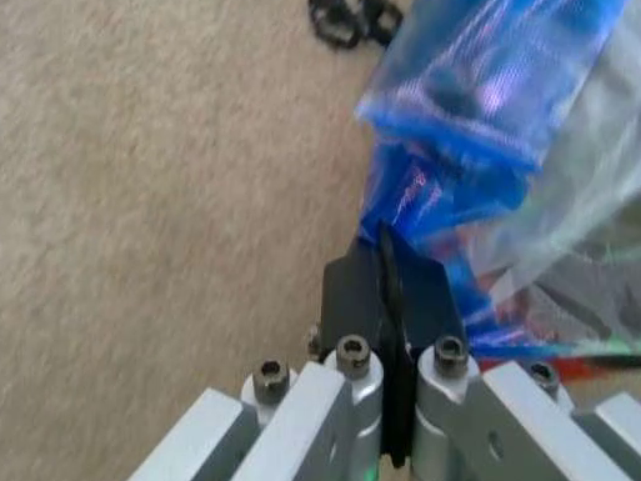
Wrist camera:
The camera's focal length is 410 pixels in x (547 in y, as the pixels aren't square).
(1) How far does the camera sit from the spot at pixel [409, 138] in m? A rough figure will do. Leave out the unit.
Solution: 0.11
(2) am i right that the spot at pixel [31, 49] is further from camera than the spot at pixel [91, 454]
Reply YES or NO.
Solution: YES
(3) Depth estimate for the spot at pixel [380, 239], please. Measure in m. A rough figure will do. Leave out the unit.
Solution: 0.12
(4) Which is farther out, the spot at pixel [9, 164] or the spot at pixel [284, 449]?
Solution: spot at pixel [9, 164]
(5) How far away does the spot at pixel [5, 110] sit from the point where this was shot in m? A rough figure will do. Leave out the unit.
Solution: 0.34
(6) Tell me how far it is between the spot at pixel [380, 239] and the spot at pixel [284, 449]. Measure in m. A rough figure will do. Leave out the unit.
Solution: 0.07
